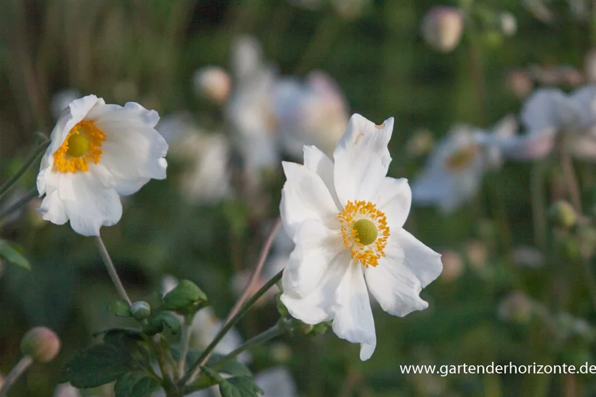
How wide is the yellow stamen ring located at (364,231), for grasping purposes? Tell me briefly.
Maybe 1.4cm.
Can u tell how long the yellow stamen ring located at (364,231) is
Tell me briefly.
It measures roughly 2.1cm.
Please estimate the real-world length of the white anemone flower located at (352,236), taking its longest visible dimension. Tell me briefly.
7.3cm.
